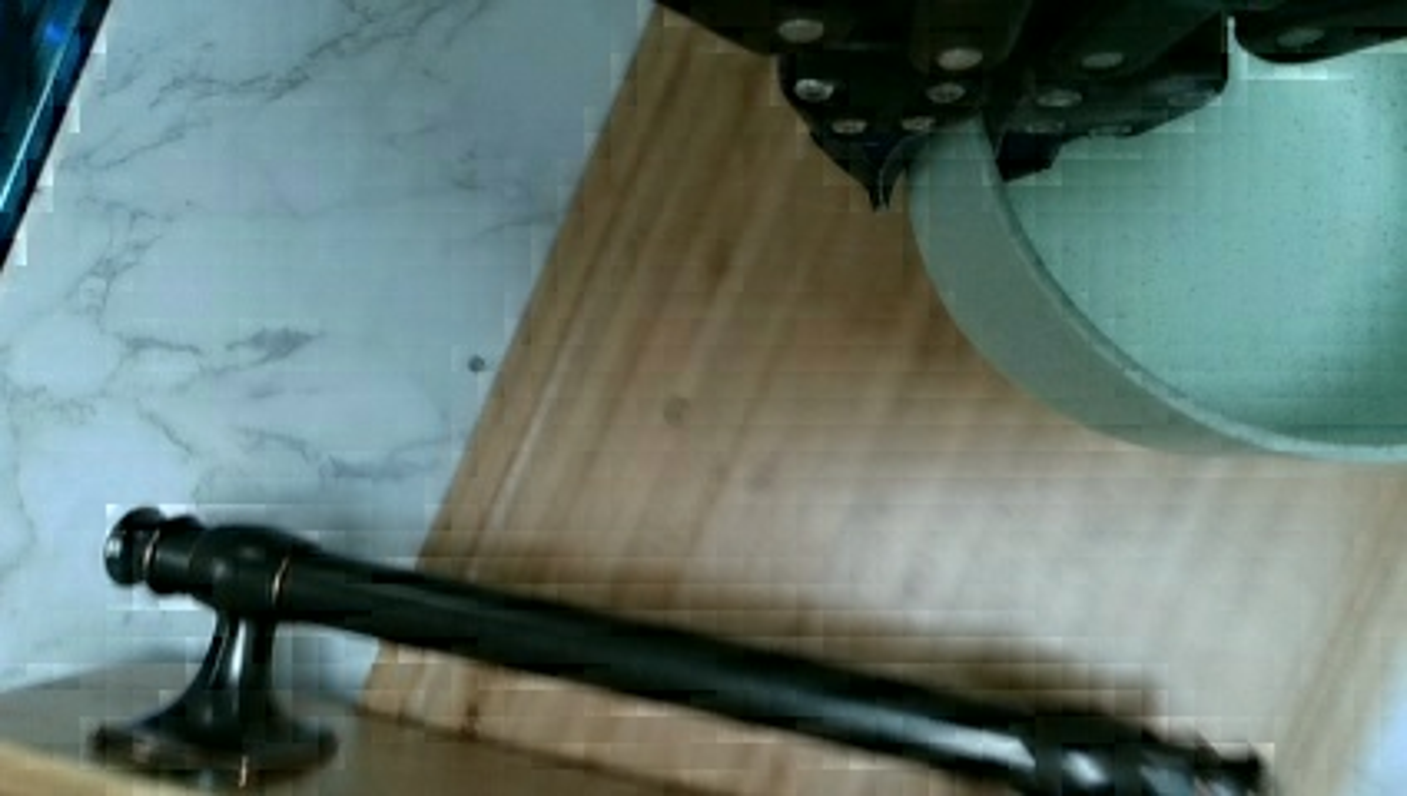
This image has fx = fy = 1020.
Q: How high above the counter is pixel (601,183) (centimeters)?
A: 1.8
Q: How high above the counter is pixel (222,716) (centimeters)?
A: 9.5
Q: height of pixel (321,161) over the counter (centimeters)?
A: 0.0
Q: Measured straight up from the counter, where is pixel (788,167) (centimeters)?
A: 1.7
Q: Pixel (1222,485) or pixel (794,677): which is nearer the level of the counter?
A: pixel (1222,485)
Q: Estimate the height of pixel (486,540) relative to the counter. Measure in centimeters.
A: 1.6
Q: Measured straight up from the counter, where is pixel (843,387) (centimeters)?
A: 1.5
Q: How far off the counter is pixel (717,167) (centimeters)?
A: 1.8
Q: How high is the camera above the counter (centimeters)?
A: 35.3
